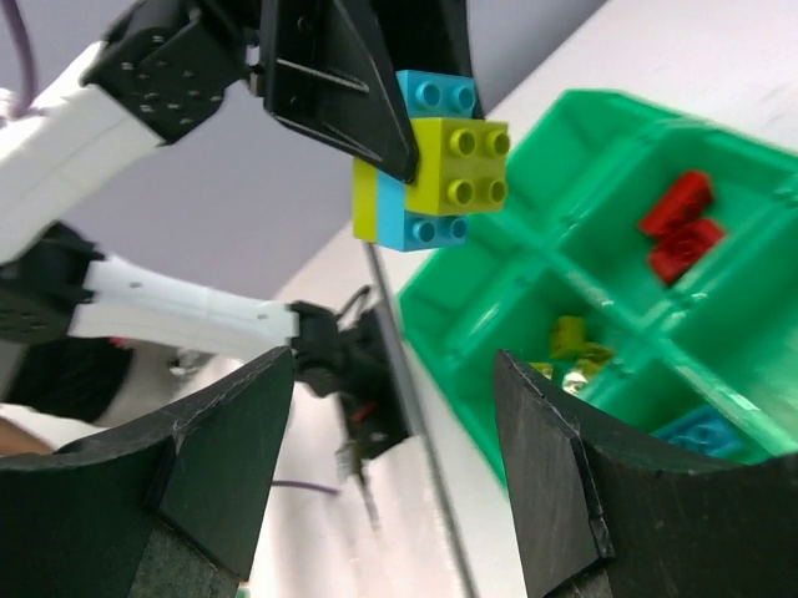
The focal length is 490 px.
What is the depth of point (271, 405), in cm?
12.5
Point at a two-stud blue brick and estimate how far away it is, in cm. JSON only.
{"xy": [433, 96], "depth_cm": 17.5}
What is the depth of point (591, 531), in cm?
6.5
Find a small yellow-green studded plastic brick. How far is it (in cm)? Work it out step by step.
Location: (461, 180)
Opposite edges: (455, 215), (460, 120)
Apparent span = √((460 - 455)² + (215 - 120)²) = 95 px
Actual span ≈ 3.1 cm
Distance = focal length × actual span / apparent span = 490 × 3.1 / 95 = 16.0 cm
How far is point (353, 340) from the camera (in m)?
0.67
